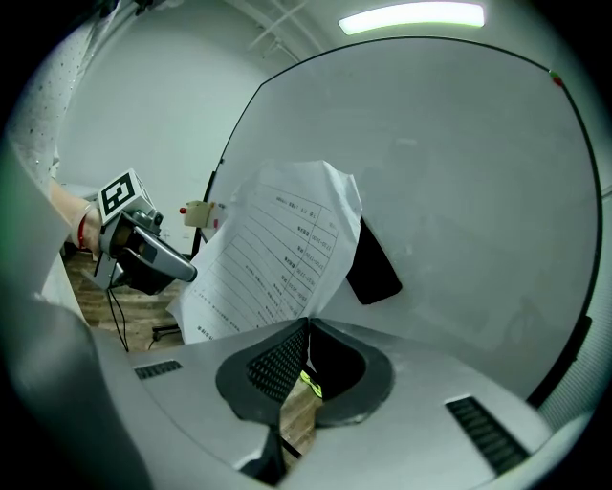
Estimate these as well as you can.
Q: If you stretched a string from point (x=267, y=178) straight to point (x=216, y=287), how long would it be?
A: 0.148 m
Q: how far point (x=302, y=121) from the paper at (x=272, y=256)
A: 0.342 m
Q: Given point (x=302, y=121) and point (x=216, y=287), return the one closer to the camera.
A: point (x=216, y=287)
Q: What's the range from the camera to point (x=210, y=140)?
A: 1.309 m
